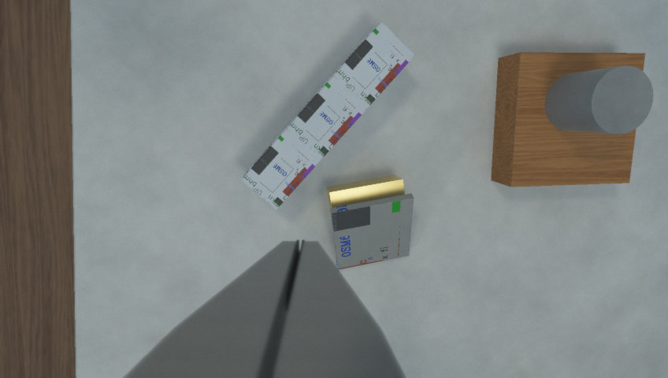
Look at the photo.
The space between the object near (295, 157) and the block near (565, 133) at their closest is 3.5 inches.
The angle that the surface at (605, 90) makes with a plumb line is 90°.
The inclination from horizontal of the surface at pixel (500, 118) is 90°.
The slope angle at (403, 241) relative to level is 31°.
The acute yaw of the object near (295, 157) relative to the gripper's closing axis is 48°.
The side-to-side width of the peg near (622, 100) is 1.9 inches.
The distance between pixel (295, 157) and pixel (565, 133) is 9.1 inches.
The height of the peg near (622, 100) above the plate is 2.1 inches.
